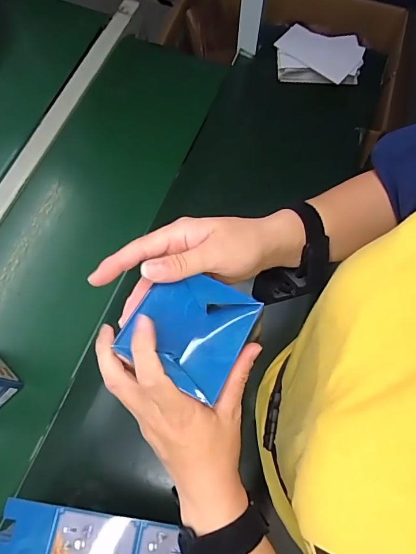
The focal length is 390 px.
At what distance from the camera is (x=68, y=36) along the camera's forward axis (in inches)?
36.92

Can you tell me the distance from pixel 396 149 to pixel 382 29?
1074mm

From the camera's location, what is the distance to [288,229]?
32.0 cm

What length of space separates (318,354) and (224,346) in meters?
0.075

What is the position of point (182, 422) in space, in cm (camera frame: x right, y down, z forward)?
(-1.7, 10.1, 26.3)

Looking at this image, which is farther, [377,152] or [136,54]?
[136,54]

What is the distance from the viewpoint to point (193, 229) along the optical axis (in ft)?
0.956

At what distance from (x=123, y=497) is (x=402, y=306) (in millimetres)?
471

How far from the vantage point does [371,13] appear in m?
1.146

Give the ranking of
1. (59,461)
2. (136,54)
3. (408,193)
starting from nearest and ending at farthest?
(408,193) < (59,461) < (136,54)

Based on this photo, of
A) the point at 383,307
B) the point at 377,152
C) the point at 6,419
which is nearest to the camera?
the point at 383,307

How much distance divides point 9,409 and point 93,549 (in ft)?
0.900

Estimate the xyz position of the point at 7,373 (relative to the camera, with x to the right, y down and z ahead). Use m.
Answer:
(-0.290, 0.141, 0.558)

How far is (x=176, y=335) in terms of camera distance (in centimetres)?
29.0

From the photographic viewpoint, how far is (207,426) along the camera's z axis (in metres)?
0.265

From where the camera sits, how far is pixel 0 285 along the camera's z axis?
622 mm

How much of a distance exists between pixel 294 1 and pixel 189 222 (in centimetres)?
115.2

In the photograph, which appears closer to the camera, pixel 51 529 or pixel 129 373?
pixel 129 373

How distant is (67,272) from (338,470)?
578 millimetres

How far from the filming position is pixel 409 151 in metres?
0.341

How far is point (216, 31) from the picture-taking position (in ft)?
4.037

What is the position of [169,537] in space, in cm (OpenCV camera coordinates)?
(-4.1, 28.3, 41.2)

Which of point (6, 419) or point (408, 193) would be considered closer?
point (408, 193)
